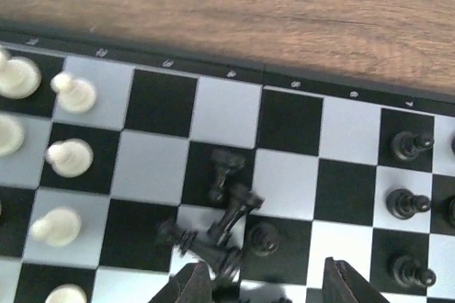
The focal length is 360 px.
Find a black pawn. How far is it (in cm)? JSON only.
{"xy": [403, 204], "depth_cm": 17.6}
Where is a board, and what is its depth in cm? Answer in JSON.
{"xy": [312, 130], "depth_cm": 18.5}
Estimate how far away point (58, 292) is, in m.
0.151
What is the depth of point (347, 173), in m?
0.184
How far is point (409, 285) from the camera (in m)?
0.176
